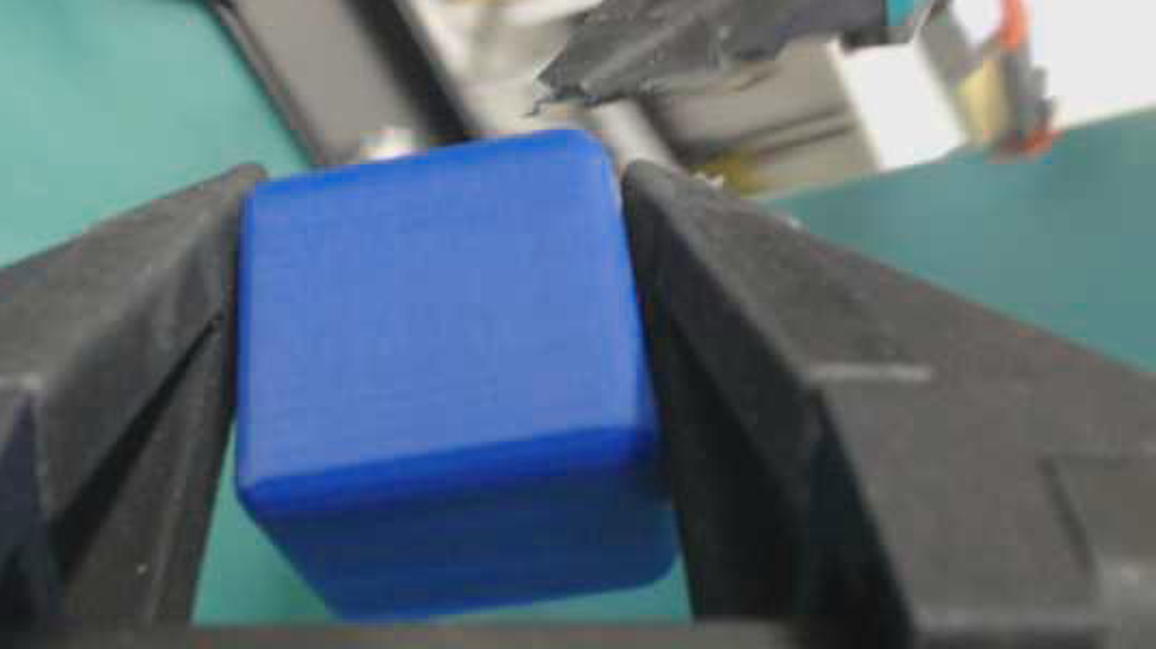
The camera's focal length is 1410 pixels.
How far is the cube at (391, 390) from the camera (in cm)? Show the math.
Real size ≈ 3.6 cm
Edges: (236, 416), (644, 349)
Apparent size = sqrt((644 - 236)^2 + (416 - 349)^2) = 413 px
Depth = focal length * real size / apparent size = 1410 * 3.6 / 413 = 12.3 cm
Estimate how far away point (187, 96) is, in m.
0.627
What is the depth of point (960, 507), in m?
0.079
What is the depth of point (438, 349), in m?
0.124
